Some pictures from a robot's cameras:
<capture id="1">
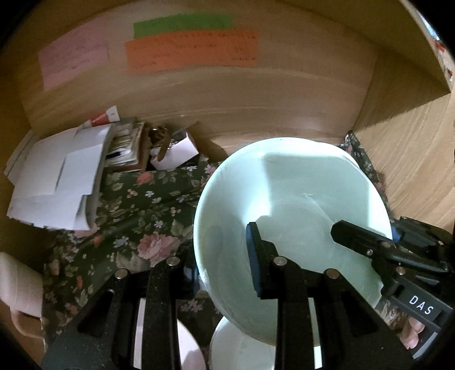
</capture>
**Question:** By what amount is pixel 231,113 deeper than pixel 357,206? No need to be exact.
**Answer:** 19 centimetres.

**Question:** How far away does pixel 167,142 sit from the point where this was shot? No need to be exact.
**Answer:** 24 centimetres.

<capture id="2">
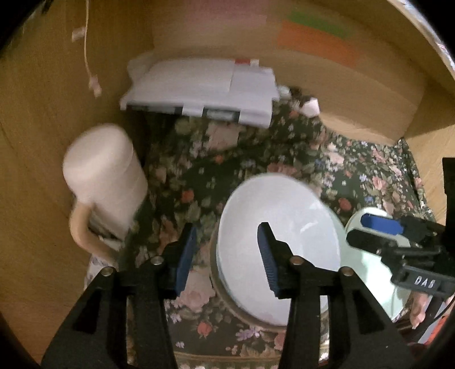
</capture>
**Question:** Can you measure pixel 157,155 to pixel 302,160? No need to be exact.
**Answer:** 27 centimetres.

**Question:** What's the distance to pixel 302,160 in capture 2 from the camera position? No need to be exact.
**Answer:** 32 centimetres.

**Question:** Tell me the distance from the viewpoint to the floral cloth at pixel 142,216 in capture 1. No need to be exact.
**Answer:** 26 centimetres.

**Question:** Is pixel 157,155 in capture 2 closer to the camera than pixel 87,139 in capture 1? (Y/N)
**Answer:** N.

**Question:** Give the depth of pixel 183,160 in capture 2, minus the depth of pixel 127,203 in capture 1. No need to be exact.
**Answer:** 7 centimetres.

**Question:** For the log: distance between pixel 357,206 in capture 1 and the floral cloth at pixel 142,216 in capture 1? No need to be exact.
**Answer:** 30 centimetres.

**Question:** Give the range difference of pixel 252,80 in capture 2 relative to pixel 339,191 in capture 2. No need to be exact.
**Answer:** -5 centimetres.

